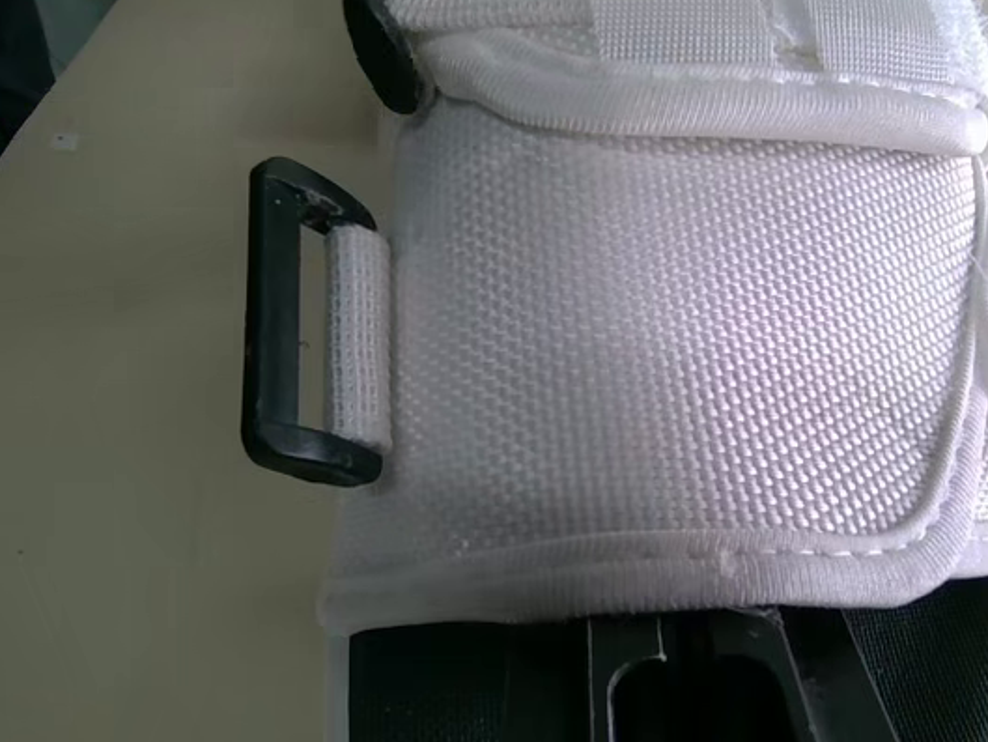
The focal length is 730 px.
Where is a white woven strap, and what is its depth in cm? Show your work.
Pixel: (357, 253)
Edges: (359, 227), (359, 442)
Size in the image = 442 − 227 = 215 px
Physical size ≈ 2.3 cm
Depth = focal length × physical size / size in the image = 730 × 2.3 / 215 = 7.8 cm
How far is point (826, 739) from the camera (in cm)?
5.7
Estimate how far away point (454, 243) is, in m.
0.080
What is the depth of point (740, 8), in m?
0.083
